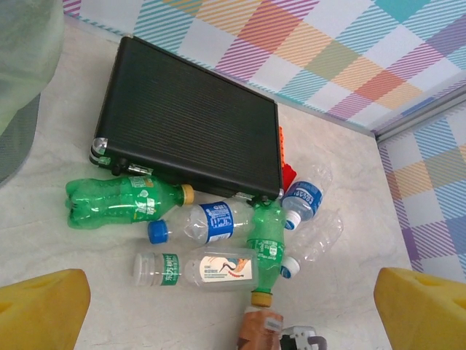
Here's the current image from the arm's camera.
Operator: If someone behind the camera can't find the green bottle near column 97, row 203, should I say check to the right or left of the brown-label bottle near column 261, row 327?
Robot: Left
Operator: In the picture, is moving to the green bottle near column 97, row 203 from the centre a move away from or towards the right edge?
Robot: Away from
